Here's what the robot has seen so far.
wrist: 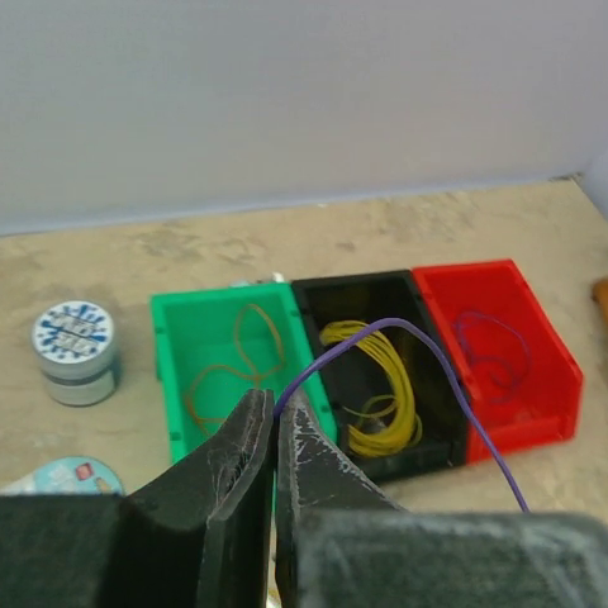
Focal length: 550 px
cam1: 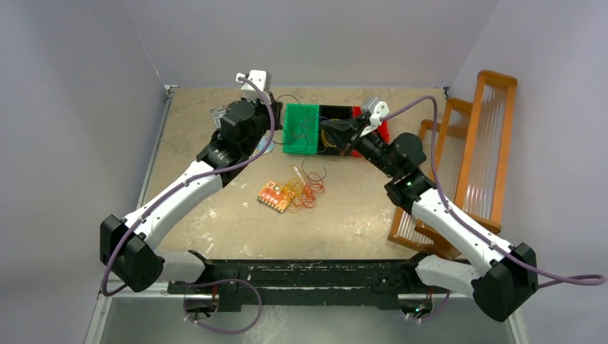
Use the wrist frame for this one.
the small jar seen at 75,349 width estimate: 58 mm
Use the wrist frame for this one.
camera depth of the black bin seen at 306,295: 487 mm
